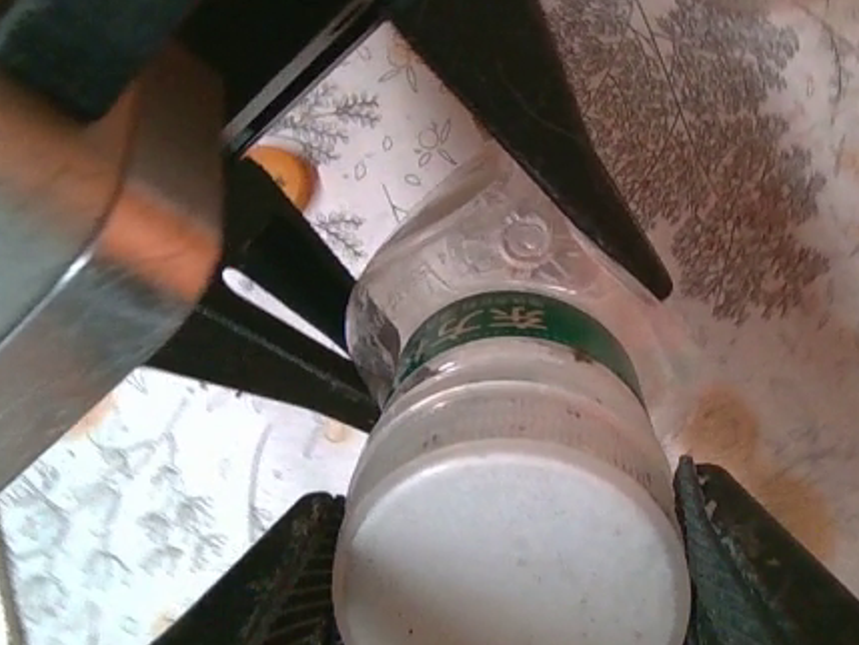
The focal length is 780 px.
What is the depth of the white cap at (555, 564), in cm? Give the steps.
True span ~ 3.8 cm
Opposite edges: (337, 564), (683, 564)
Apparent span = 683 - 337 = 346 px
Distance = focal length * true span / apparent span = 780 * 3.8 / 346 = 8.6 cm
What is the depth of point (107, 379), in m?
0.062
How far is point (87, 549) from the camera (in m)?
0.274
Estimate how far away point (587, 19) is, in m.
0.318
